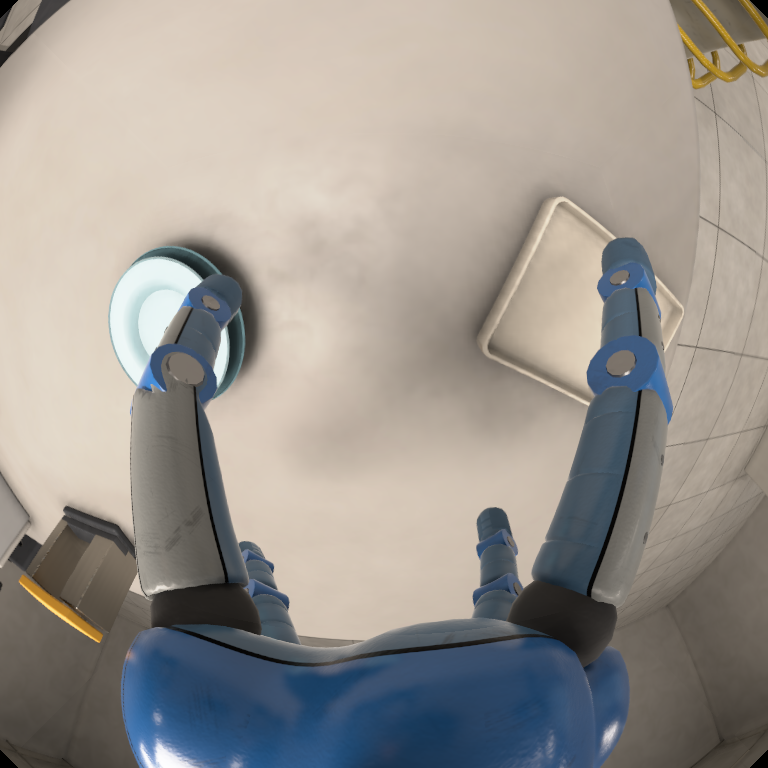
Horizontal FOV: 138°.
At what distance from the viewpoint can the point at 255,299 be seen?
0.19 m

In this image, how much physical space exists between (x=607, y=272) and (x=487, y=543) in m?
0.13

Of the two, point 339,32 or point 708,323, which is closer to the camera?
point 339,32

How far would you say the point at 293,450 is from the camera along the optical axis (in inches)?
9.51

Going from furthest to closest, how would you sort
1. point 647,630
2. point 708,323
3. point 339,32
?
point 647,630
point 708,323
point 339,32

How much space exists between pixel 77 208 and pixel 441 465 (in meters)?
0.37

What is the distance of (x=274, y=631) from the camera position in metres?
0.08

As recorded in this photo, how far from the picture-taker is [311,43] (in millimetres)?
109

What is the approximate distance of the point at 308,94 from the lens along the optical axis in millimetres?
128

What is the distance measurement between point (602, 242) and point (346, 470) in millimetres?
255

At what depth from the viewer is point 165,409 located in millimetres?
51

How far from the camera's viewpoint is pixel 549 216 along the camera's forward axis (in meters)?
0.15

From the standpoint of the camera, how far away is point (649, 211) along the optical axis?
0.15m

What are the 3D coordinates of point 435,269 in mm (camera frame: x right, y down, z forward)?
(31, -68, 180)

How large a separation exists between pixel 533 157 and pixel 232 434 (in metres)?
0.29

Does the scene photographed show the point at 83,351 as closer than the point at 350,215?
No

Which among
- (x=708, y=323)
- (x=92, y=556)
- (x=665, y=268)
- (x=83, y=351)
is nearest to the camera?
(x=665, y=268)

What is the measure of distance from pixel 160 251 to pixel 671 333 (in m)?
0.36

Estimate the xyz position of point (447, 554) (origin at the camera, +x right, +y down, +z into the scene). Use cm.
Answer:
(6.9, 18.6, 31.1)

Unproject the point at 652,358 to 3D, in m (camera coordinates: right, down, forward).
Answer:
(0.053, -0.005, 0.047)

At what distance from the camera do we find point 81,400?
22.3 cm

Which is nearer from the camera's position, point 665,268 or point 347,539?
point 665,268

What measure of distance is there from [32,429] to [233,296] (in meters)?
0.47
